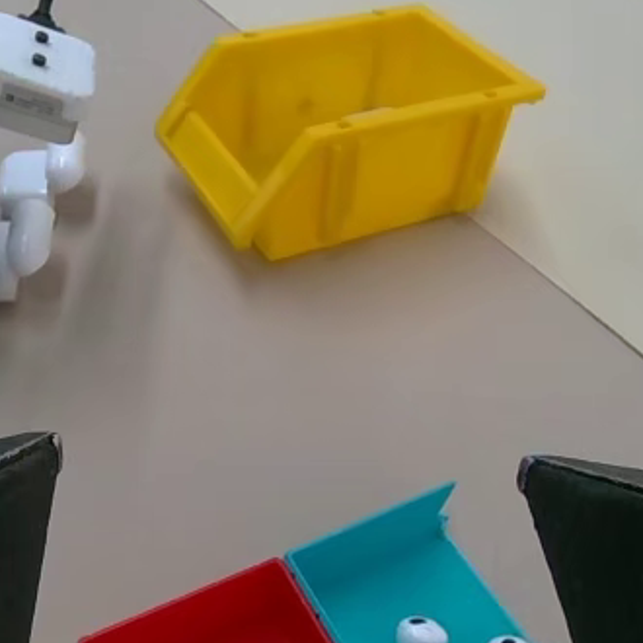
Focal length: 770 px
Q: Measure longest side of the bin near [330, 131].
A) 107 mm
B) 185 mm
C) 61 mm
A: B)
